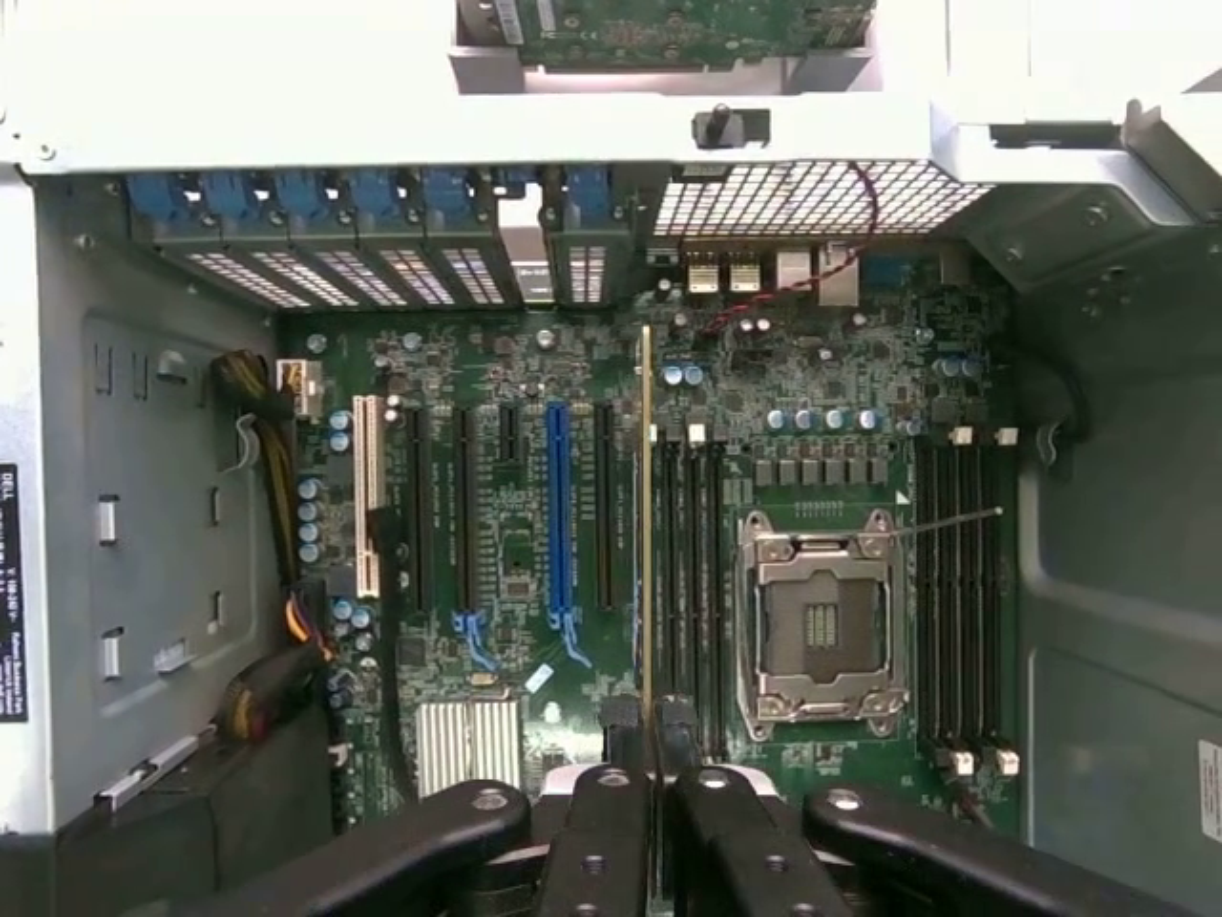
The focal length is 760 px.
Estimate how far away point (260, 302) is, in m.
0.303
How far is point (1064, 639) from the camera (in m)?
0.312
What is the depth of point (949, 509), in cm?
33.7
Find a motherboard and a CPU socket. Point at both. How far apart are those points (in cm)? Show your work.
Motherboard: at (669, 491), depth: about 33.2 cm
CPU socket: at (821, 593), depth: about 33.5 cm
Difference across the image: about 8.2 cm
Depth difference = 33.5 - 33.2 = 0.3 cm
Straight-line distance = sqrt(difference across the image^2 + depth difference^2) = sqrt(8.2^2 + 0.3^2) = 8.2 cm
